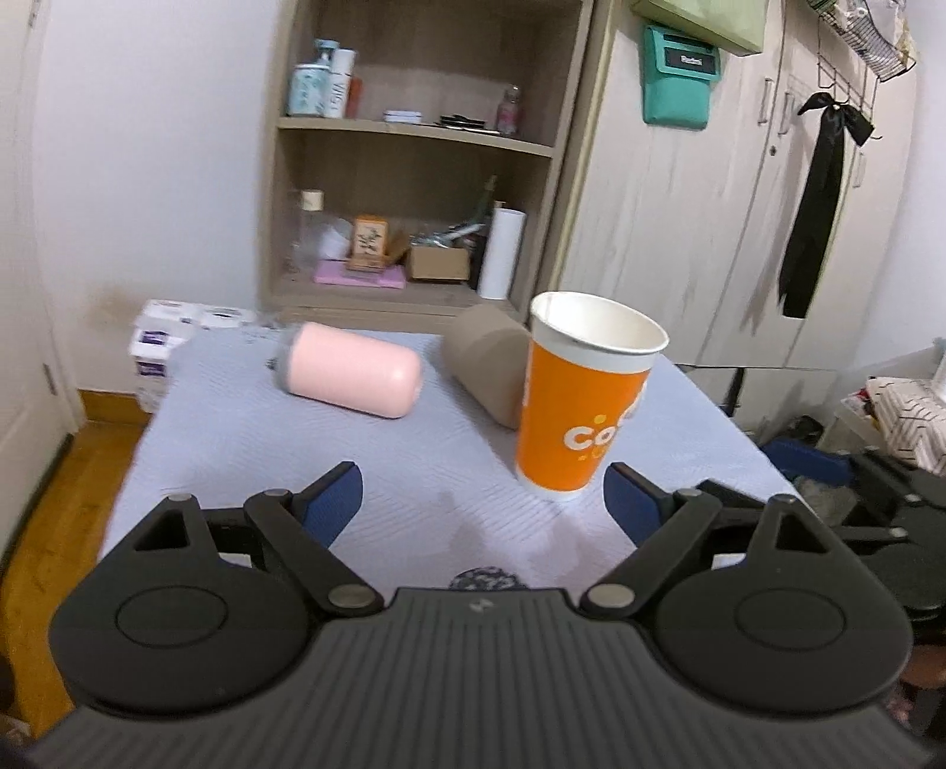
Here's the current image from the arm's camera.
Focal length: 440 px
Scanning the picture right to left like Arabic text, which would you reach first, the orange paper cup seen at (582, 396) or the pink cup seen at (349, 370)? The orange paper cup
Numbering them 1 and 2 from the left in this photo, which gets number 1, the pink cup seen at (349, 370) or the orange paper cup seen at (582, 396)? The pink cup
